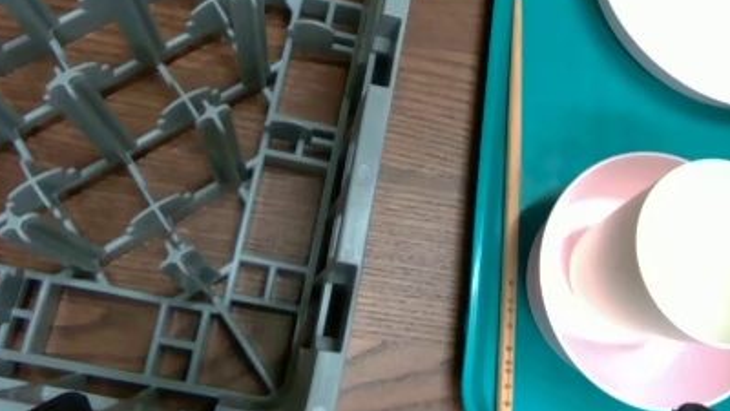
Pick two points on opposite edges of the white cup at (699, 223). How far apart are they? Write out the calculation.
Real size ≈ 7.5 cm
Endpoints: (679, 338), (711, 158)
Size in pixels = sqrt((711 - 679)^2 + (338 - 158)^2) = 183 px
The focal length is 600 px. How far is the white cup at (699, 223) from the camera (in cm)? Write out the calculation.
Distance = focal length * real size / size in pixels = 600 * 7.5 / 183 = 24.6 cm
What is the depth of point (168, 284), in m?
0.277
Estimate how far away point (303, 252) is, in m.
0.291
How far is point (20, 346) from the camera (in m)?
0.257
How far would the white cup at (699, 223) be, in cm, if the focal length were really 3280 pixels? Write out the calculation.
Distance = focal length * real size / size in pixels = 3280 * 7.5 / 183 = 134.4 cm
